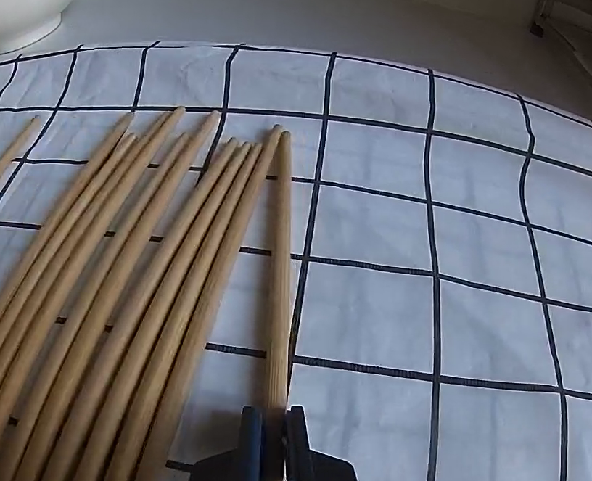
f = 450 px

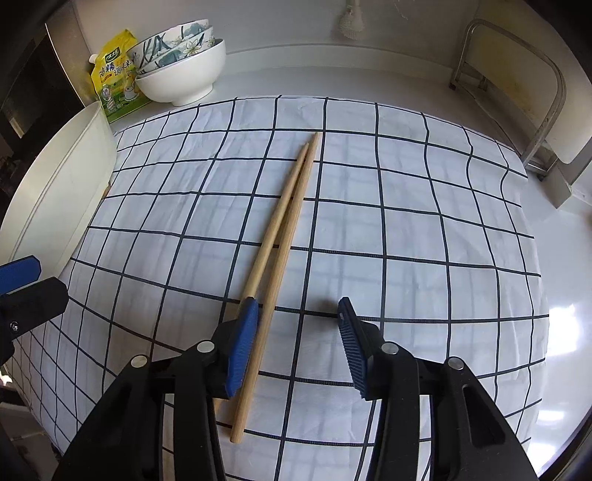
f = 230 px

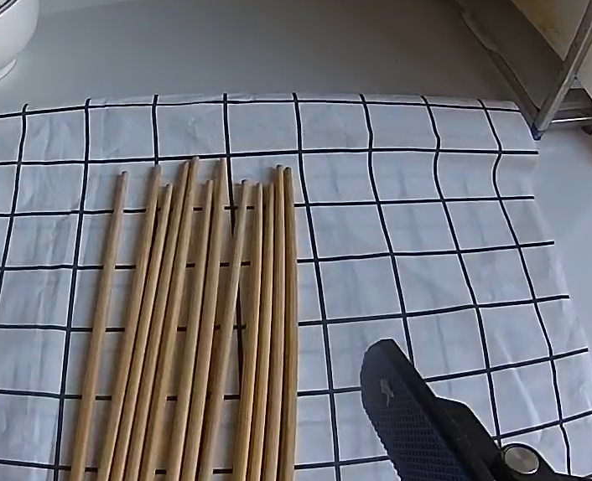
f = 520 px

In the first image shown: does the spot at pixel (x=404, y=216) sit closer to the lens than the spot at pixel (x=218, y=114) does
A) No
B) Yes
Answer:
B) Yes
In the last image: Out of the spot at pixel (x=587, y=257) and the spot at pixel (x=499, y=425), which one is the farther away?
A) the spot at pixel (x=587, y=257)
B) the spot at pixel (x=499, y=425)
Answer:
A) the spot at pixel (x=587, y=257)
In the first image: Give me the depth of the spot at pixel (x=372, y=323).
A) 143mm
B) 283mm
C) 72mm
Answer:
A) 143mm
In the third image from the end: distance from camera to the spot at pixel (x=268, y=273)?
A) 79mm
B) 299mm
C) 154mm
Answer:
C) 154mm
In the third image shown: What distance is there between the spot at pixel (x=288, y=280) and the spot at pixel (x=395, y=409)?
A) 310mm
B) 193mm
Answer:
B) 193mm
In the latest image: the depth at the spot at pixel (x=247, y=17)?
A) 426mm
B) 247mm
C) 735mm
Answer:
A) 426mm
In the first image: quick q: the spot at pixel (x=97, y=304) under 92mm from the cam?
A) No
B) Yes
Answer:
A) No
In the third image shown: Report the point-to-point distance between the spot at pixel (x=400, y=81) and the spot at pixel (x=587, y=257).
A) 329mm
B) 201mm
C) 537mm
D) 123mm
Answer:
B) 201mm
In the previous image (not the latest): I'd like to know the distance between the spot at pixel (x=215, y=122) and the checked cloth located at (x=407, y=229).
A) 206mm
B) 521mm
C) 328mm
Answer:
A) 206mm
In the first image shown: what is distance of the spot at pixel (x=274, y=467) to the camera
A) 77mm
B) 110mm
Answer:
B) 110mm
